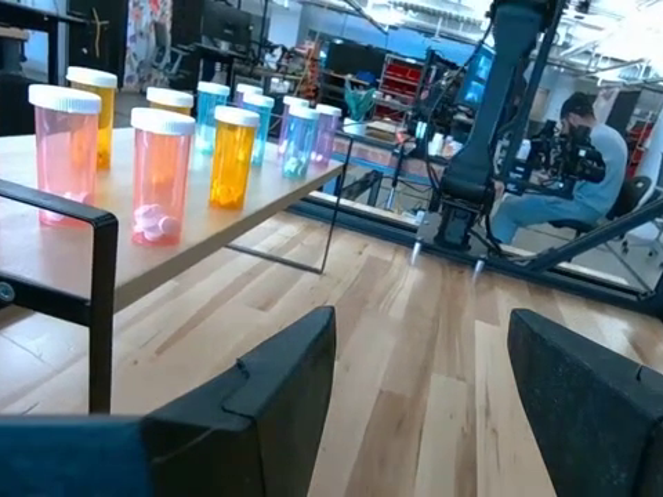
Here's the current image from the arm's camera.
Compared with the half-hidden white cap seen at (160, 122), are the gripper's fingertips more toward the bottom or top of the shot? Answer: bottom
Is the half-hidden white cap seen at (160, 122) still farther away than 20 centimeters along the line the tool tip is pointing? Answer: no
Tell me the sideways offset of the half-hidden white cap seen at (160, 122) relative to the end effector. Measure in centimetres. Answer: left: 11.1
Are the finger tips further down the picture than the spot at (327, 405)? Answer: no
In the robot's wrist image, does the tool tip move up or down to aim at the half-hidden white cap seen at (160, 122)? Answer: up
